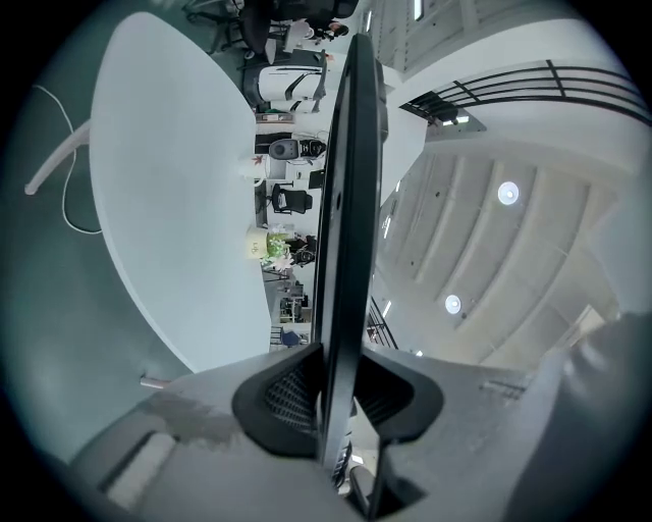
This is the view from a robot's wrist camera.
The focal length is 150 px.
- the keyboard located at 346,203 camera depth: 7.3 cm.
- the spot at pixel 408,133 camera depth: 258.2 cm.
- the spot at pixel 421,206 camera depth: 569.4 cm.
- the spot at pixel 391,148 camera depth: 275.1 cm.
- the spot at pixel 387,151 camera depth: 278.3 cm.
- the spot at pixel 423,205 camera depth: 557.5 cm.
